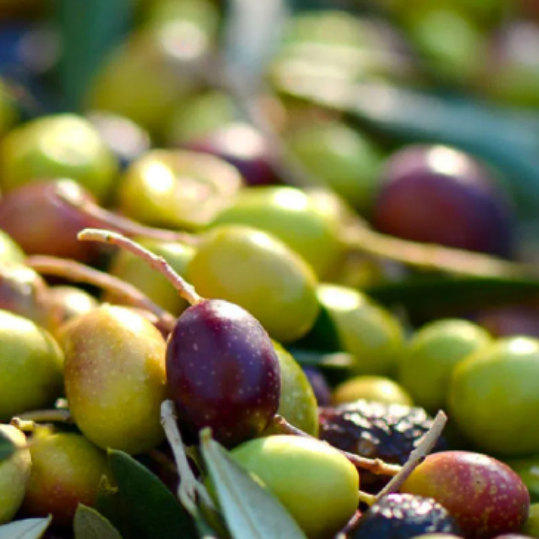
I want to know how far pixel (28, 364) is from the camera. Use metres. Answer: Depth: 0.252m.
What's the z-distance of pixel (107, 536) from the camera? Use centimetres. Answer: It's about 23.6cm away.
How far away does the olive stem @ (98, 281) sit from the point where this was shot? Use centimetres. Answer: The depth is 26.5cm.
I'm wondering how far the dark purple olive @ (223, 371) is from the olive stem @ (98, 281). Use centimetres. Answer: 4.0cm or so.
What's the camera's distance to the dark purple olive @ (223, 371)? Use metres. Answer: Estimated at 0.231m.
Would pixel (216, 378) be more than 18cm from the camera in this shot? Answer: Yes.
